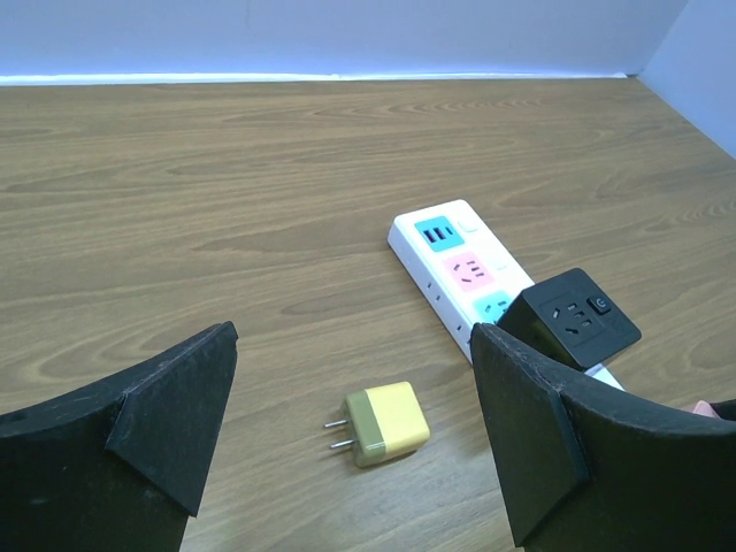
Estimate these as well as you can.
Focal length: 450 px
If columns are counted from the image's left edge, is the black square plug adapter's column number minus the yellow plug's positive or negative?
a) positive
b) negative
a
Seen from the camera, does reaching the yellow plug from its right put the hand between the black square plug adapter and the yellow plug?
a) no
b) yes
b
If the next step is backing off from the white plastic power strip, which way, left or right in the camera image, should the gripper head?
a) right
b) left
b
